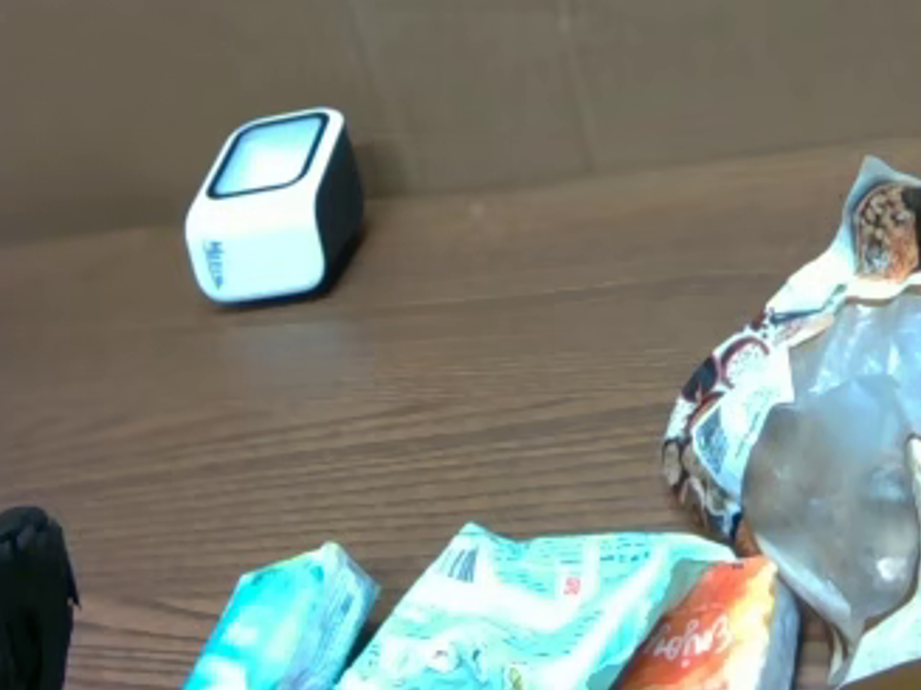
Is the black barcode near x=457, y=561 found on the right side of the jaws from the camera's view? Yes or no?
no
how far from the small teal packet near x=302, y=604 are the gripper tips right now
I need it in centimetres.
Around 23.5 centimetres to the small teal packet near x=302, y=604.
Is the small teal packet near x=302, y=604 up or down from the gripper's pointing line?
In gripper coordinates, the vertical direction toward the small teal packet near x=302, y=604 is down.
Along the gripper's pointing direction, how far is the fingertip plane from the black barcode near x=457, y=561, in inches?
The black barcode near x=457, y=561: 6.7 inches.
